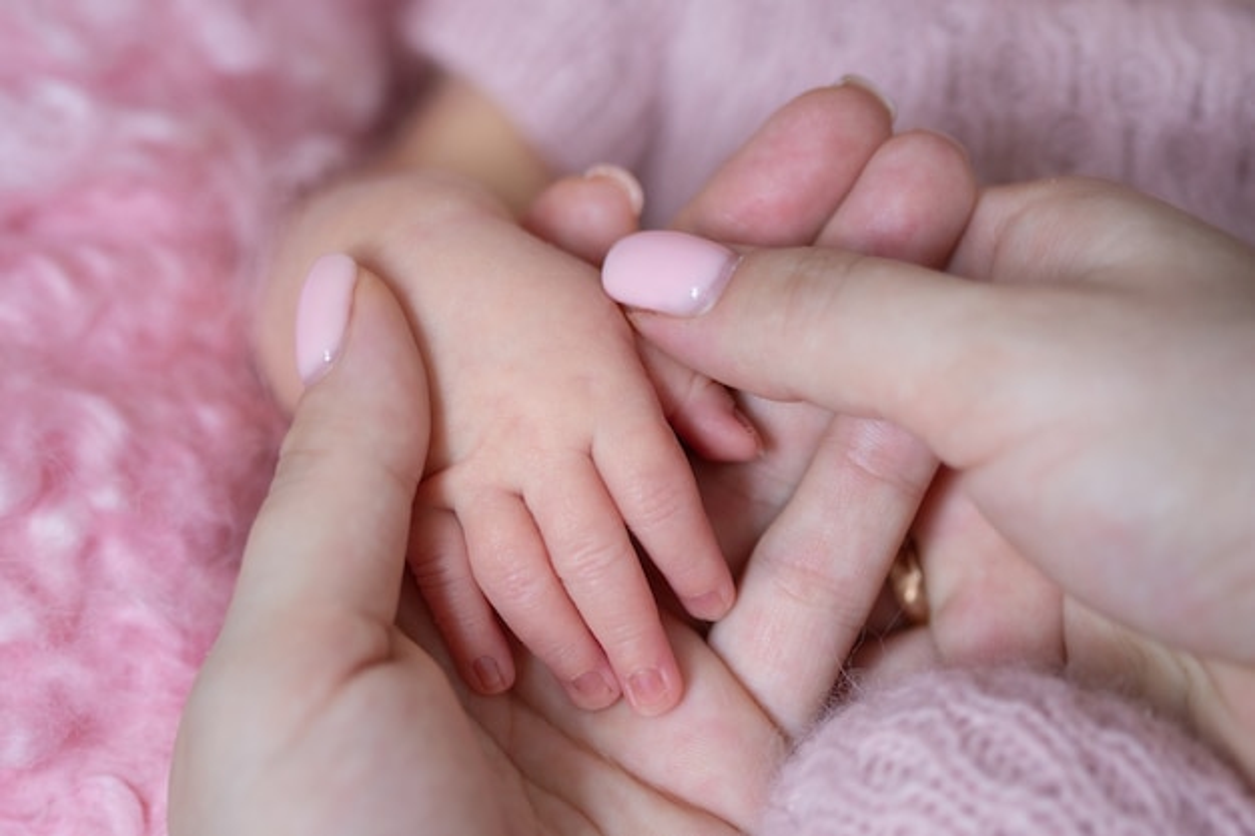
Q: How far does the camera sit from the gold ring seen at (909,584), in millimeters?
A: Estimated at 296 millimeters.
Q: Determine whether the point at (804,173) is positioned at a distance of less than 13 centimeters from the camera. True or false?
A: false
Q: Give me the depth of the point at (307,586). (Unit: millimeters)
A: Looks like 248 millimeters.
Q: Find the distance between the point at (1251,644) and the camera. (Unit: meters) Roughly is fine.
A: That's 0.24 meters.
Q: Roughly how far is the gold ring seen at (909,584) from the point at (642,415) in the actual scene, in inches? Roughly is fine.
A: Close to 2 inches.
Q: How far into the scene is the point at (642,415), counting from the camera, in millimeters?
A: Depth: 274 millimeters.
